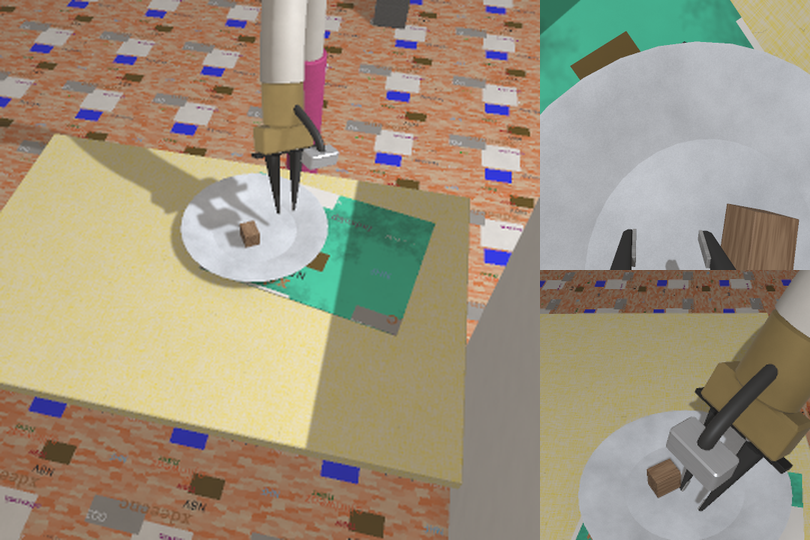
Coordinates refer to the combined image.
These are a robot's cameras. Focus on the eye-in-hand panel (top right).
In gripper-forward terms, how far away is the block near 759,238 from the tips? 2.5 centimeters
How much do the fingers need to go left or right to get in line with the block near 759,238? right 5.1 centimeters
